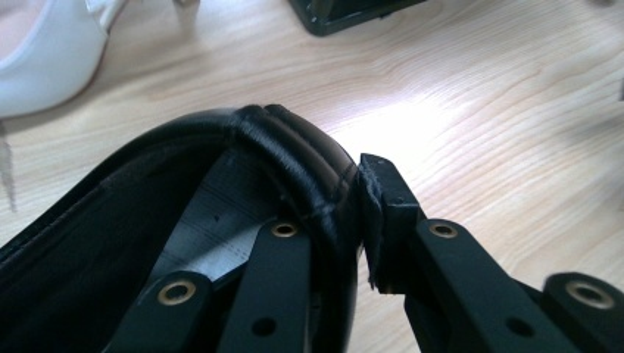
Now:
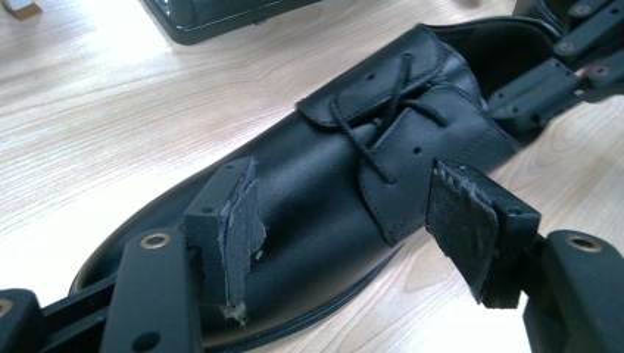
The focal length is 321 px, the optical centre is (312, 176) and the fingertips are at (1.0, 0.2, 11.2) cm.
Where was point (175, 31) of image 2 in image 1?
[311, 23]
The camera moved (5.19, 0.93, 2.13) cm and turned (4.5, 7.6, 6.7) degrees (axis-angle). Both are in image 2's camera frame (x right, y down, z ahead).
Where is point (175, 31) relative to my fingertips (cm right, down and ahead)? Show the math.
Same point in image 1: (311, 23)
Lens distortion: small
With the camera's turn undone = (311, 23) rotated by (-4.5, -7.6, -6.7) degrees = (253, 55)
Disparity in x = 253 - 175 = 78 px
Pixels from centre = 253 - 312 = -59 px
Depth = (focal length * move right - pixels from centre * move ahead) / disparity = (321 * 5.19 - (-59) * 2.13) / 78 = (1665.99 - (-125.67)) / 78 = 1791.66 / 78 = 23.0 cm
Right of the camera ≈ -9.9 cm
Down from the camera ≈ -10.6 cm
Offset = (right, down, depth) - fingertips = (-9.9, -10.6, 23.0) - (1.0, 0.2, 11.2) = (-10.9, -10.8, 11.8) cm
Between the fingers? no
